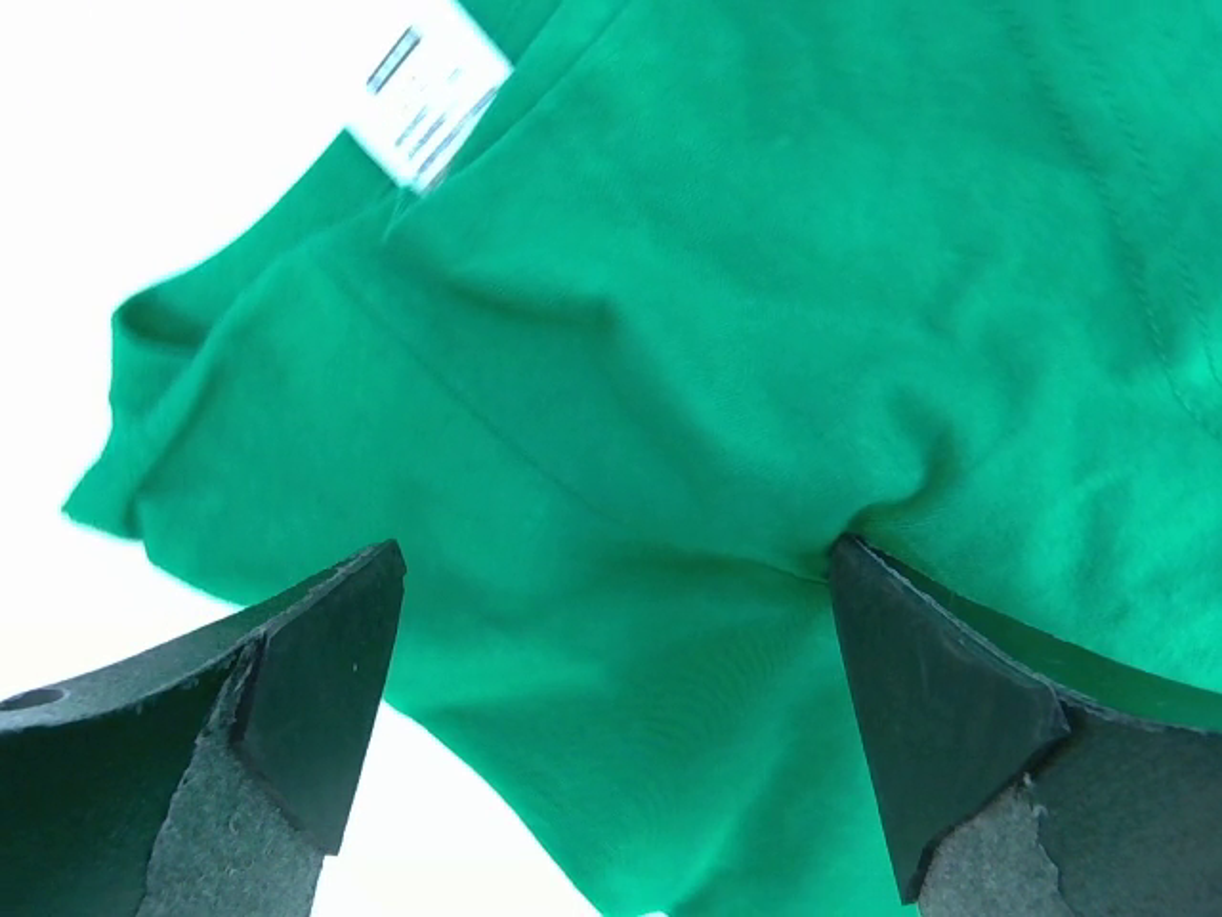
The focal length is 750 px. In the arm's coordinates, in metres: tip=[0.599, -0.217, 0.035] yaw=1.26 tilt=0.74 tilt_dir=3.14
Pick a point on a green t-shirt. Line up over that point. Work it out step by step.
Green t-shirt: at (760, 281)
Where the gripper would land: (613, 554)
Offset right in the image ≈ 0.028 m
Offset up in the image ≈ 0.052 m
Image right, in the arm's axes = (cos(yaw), sin(yaw)) = (cos(1.26), sin(1.26)) = (0.306, 0.952)
Image up, in the arm's axes = (-sin(yaw), cos(yaw)) = (-0.952, 0.306)
Move = offset right · image right + offset up · image up = 0.028 · (0.306, 0.952) + 0.052 · (-0.952, 0.306) = (-0.041, 0.043) m
Target = tip + move = (0.599, -0.217) + (-0.041, 0.043) = (0.558, -0.174) m
Length of the move = √((-0.041)² + 0.043²) = 0.059 m
Lined up before moving (within 0.02 m)? 0.059 ≥ 0.02, so no
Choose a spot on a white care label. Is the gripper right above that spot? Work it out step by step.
White care label: at (440, 75)
Where the gripper would land: (613, 554)
Offset right in the image ≈ -0.033 m
Offset up in the image ≈ 0.092 m
Image right, in the arm's axes = (cos(yaw), sin(yaw)) = (cos(1.26), sin(1.26)) = (0.306, 0.952)
Image up, in the arm's axes = (-sin(yaw), cos(yaw)) = (-0.952, 0.306)
Move = offset right · image right + offset up · image up = -0.033 · (0.306, 0.952) + 0.092 · (-0.952, 0.306) = (-0.098, -0.003) m
Target = tip + move = (0.599, -0.217) + (-0.098, -0.003) = (0.501, -0.220) m
Length of the move = √((-0.098)² + (-0.003)²) = 0.098 m
Lined up (within 0.02 m)? 0.098 ≥ 0.02, so no
